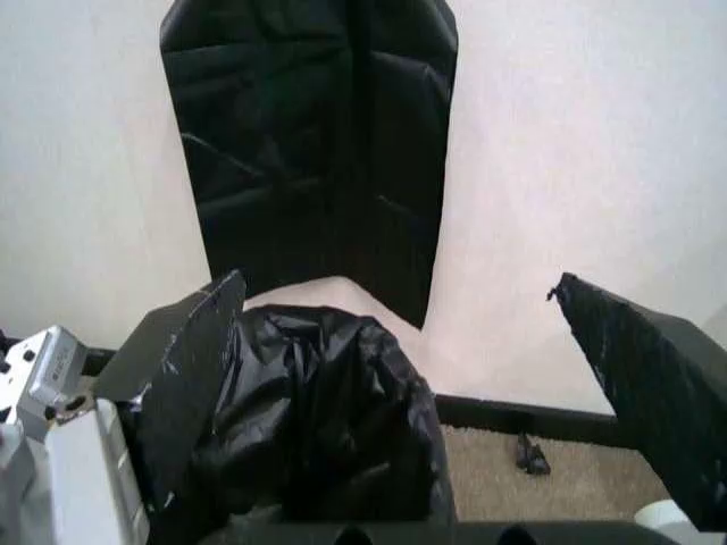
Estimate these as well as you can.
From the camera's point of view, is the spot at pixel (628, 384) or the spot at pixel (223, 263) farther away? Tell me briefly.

The spot at pixel (223, 263) sits farther back.

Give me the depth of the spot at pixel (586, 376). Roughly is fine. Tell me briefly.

56 cm, roughly.

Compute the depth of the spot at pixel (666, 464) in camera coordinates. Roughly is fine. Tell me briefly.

Estimated at 8 cm.

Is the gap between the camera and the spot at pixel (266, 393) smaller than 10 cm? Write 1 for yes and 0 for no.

0

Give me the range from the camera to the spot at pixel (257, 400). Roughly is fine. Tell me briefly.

The depth is 36 cm.

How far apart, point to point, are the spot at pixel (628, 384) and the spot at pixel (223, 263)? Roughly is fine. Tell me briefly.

Approximately 44 cm.

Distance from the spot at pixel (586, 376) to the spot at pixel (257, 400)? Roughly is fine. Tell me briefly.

It comes to 49 cm.

